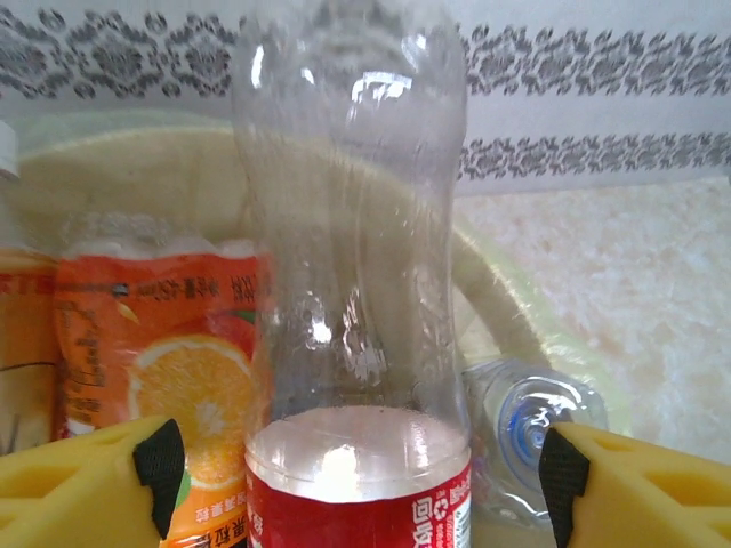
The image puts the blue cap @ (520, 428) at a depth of 134 millimetres.
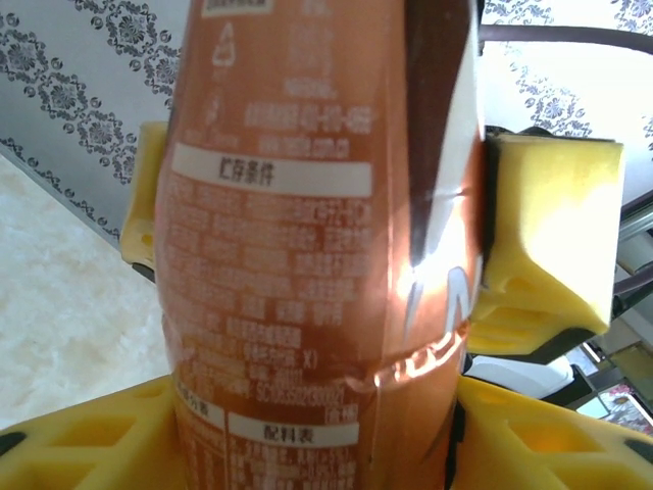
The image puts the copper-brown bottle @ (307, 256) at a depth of 49 millimetres.
